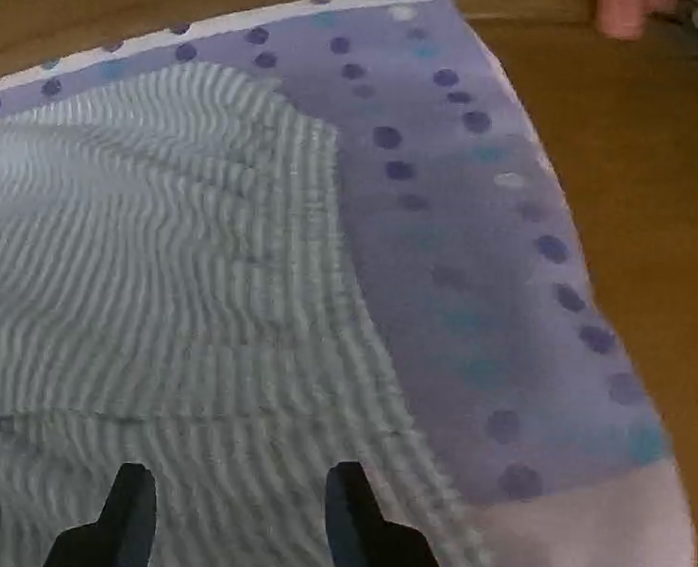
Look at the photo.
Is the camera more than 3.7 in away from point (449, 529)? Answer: Yes.
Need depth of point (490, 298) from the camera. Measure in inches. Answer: Somewhere near 8.2 in.
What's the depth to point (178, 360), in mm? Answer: I'd estimate 182 mm.
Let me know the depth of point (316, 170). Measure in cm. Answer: Approximately 23.7 cm.
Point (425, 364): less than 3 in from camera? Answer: No.
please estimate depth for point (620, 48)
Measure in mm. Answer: 331 mm, roughly.
